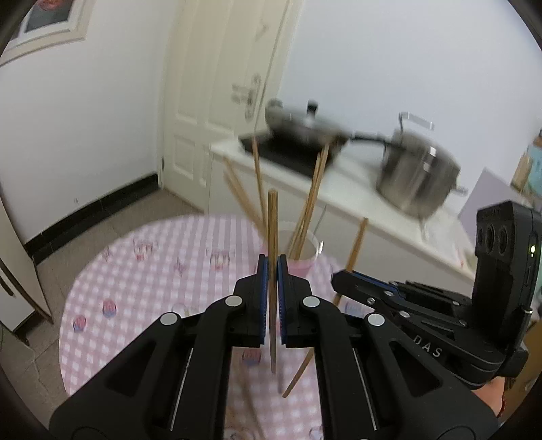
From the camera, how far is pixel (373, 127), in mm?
789 mm.
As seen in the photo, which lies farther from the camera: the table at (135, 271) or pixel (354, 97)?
Pixel (354, 97).
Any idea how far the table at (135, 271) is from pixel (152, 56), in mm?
1506 mm.
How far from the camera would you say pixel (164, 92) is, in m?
1.221 m.
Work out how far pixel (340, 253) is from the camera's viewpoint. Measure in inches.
22.1 in.
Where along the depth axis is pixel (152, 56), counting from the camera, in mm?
998 mm.
